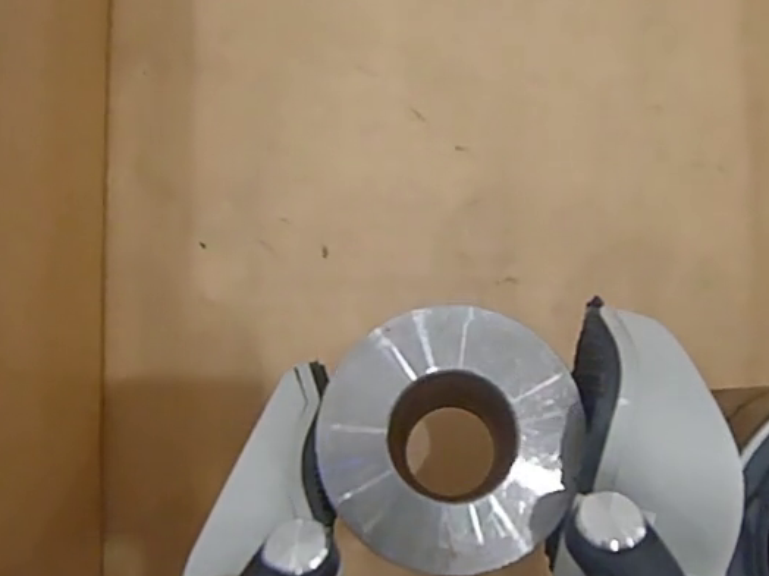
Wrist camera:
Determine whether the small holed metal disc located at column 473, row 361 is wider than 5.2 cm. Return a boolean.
false
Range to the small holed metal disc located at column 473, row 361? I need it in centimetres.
about 10.8 cm
